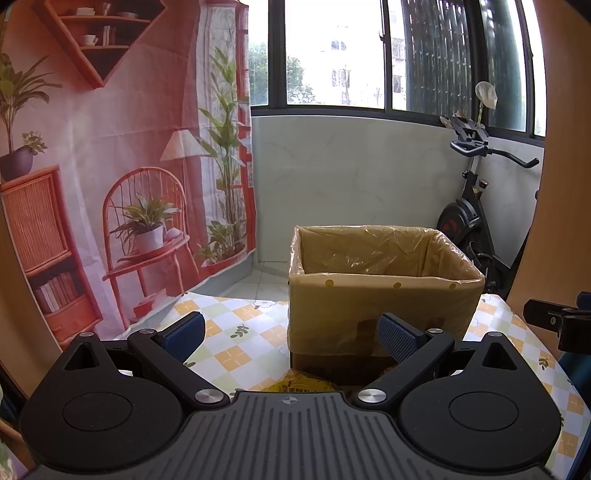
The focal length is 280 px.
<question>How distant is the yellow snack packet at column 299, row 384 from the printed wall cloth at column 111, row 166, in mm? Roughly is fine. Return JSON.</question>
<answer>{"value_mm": 893}</answer>
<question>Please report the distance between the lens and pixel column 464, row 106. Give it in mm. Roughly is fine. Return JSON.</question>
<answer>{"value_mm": 1522}</answer>
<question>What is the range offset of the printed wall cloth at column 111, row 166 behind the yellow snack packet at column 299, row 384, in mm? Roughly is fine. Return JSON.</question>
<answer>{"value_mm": 424}</answer>
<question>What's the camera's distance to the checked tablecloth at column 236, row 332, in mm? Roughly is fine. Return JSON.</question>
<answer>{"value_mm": 565}</answer>
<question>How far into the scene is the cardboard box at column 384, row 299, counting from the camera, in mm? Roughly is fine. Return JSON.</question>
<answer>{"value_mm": 343}</answer>
